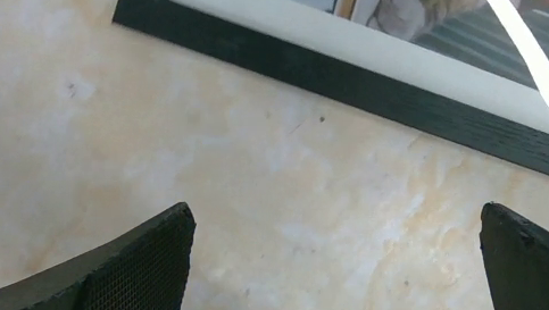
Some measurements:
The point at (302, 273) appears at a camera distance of 0.282 m.
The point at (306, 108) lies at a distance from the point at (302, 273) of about 0.094 m.
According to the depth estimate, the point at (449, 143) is 0.263 m from the camera.
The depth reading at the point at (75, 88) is 0.279 m.
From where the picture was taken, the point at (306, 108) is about 0.268 m away.
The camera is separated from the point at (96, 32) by 0.274 m.
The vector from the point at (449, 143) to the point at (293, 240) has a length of 0.103 m.
